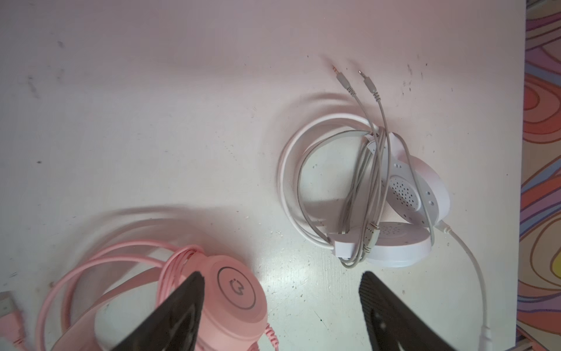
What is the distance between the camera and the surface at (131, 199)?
approximately 23.4 cm
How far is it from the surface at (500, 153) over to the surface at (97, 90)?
approximately 67.8 cm
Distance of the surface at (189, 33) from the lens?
approximately 24.3 cm
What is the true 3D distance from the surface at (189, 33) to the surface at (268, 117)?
approximately 13.5 cm
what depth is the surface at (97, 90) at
approximately 22.1 cm
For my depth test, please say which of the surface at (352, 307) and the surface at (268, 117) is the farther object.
the surface at (268, 117)
